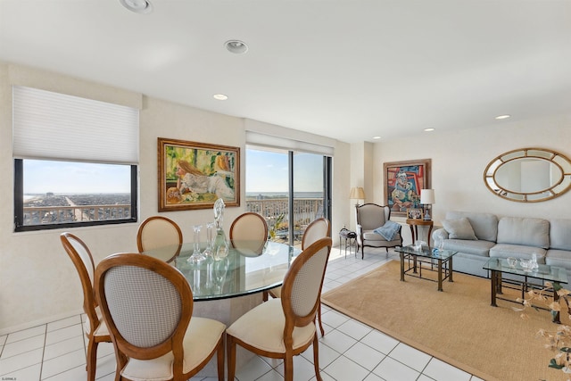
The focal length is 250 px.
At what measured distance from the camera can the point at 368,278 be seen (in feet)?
11.8

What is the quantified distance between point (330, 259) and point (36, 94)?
457 cm

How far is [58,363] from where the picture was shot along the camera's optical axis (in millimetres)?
1882

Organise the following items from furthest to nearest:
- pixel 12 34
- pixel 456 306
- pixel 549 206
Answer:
pixel 549 206 → pixel 456 306 → pixel 12 34

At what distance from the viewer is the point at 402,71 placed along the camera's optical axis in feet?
7.77

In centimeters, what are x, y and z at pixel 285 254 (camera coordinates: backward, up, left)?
(-242, -63, 0)

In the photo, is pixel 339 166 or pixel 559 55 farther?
pixel 339 166

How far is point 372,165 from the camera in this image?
593 centimetres

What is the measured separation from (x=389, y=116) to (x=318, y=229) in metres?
2.39

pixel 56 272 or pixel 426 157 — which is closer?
pixel 56 272

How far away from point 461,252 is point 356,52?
348 centimetres

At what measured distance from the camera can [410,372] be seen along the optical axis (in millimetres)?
1829

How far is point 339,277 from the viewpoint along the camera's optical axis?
368 centimetres

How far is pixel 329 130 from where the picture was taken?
4711 mm

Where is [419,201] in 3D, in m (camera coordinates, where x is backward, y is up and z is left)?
(-5.12, -0.22, -2.79)

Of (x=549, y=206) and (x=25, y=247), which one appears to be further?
(x=549, y=206)

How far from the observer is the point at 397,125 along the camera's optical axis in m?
4.30

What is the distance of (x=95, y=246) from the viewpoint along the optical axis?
270 centimetres

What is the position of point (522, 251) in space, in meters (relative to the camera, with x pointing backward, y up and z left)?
(-3.38, -0.83, -3.25)

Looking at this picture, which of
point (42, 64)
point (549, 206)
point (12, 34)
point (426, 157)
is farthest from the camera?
point (426, 157)

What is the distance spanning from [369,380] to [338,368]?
230 mm

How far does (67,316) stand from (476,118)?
5.98 m

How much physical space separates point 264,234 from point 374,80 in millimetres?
2127
